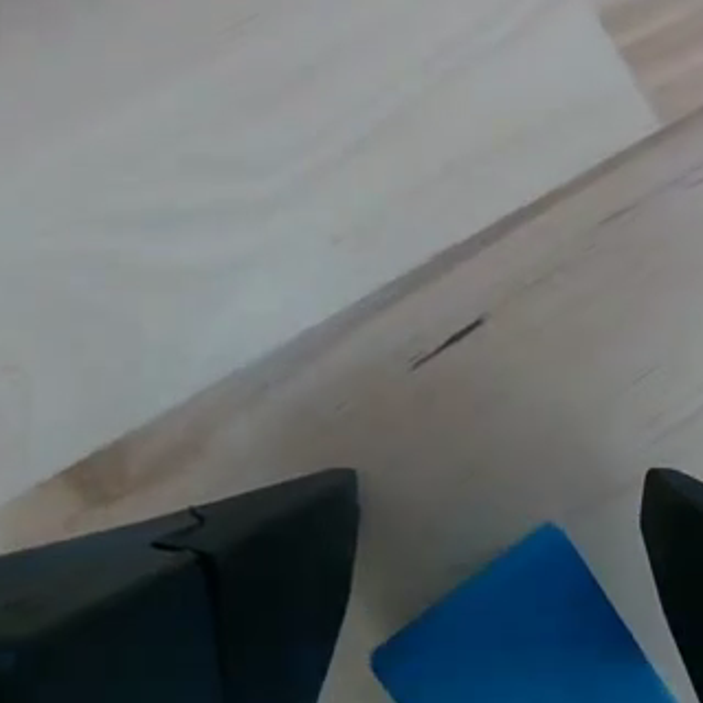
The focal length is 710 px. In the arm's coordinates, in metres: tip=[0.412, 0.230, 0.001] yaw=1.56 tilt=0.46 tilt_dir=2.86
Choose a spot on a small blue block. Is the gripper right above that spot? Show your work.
Small blue block: pixel (537, 651)
Spot straight below the gripper: (491, 504)
Offset right in the picture: about 0.004 m
Offset up in the picture: about -0.020 m
Picture right, in the arm's axes = (cos(yaw), sin(yaw)) = (cos(1.56), sin(1.56)) = (0.011, 1.000)
Picture up, in the arm's axes = (-sin(yaw), cos(yaw)) = (-1.000, 0.011)
Move = offset right * picture right + offset up * picture up = 0.004 * (0.011, 1.000) + (-0.020) * (-1.000, 0.011) = (0.020, 0.004) m
Target = tip + move = (0.412, 0.230) + (0.020, 0.004) = (0.432, 0.234) m
Length of the move = sqrt(0.020^2 + 0.004^2) = 0.02040 m
Lined up (within 0.02 m)? 0.02040 >= 0.02, so no
